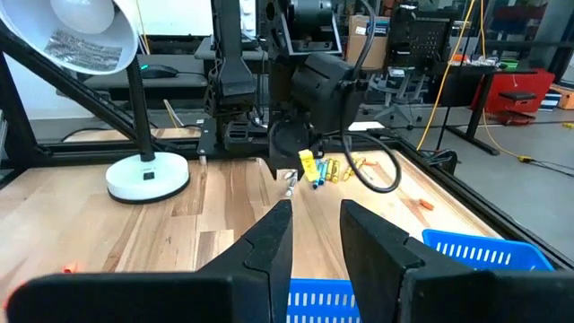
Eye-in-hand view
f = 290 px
estimated 3D distance, pixel column 55, row 190 to pixel column 93, row 241 (millimetres): 169
spatial distance pixel column 80, row 182 to pixel column 201, row 78 (millimetres): 552
pixel column 32, row 68 / pixel column 53, row 39 distance (millimetres): 149
